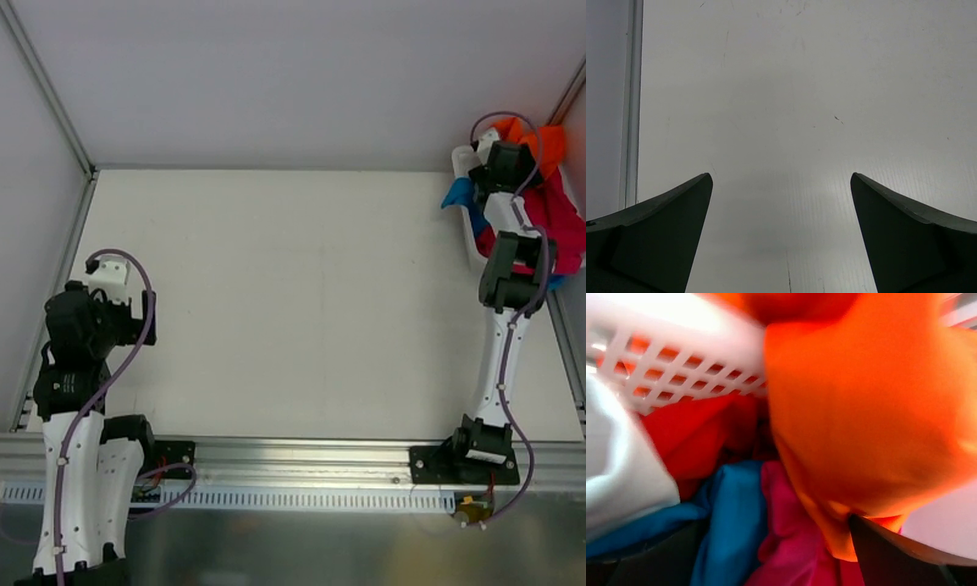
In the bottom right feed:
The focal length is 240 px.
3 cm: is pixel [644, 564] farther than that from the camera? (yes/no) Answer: Yes.
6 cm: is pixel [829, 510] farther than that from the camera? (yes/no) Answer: Yes.
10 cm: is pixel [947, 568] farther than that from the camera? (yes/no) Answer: No.
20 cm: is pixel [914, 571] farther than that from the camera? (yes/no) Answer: No.
